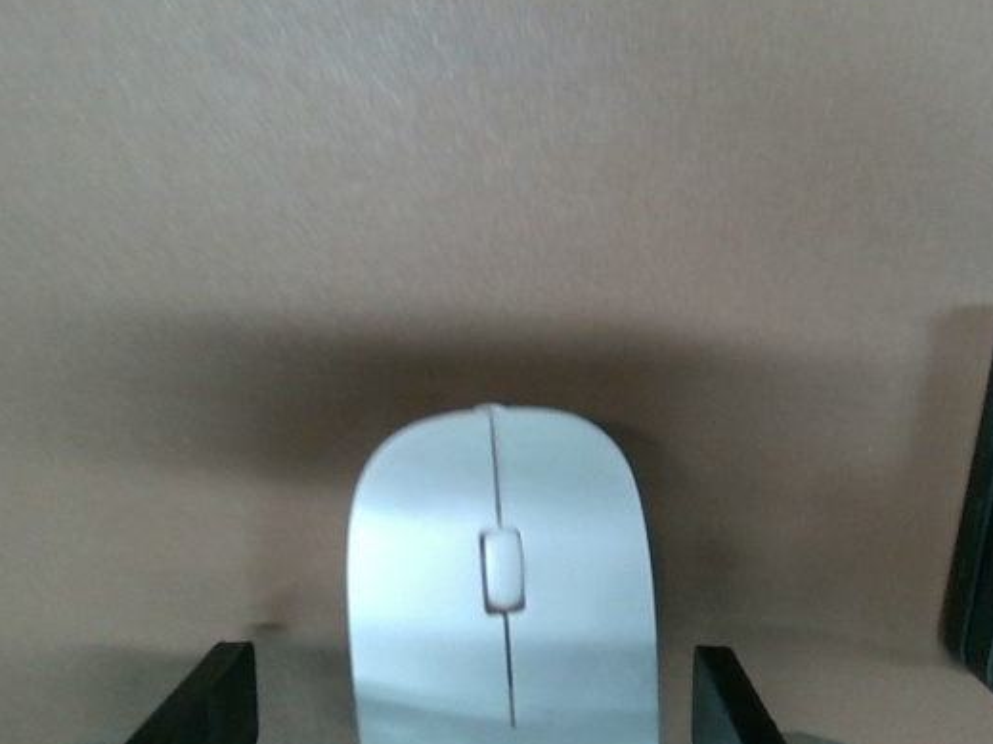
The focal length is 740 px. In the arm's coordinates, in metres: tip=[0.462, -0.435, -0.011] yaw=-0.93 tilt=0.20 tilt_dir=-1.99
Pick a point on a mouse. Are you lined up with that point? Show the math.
Mouse: at (500, 622)
Spot straight below the gripper: (476, 663)
Gap right in the picture ≈ 0.005 m
Gap up in the picture ≈ 0.025 m
Picture right, in the arm's axes = (cos(yaw), sin(yaw)) = (cos(-0.93), sin(-0.93)) = (0.598, -0.802)
Picture up, in the arm's axes = (-sin(yaw), cos(yaw)) = (0.802, 0.598)
Move = gap right × picture right + gap up × picture up = 0.005 × (0.598, -0.802) + 0.025 × (0.802, 0.598) = (0.023, 0.011) m
New position = tip + move = (0.462, -0.435) + (0.023, 0.011) = (0.485, -0.424) m
Length of the move = √(0.023² + 0.011²) = 0.025 m
Lined up (within 0.02 m)? 0.025 ≥ 0.02, so no
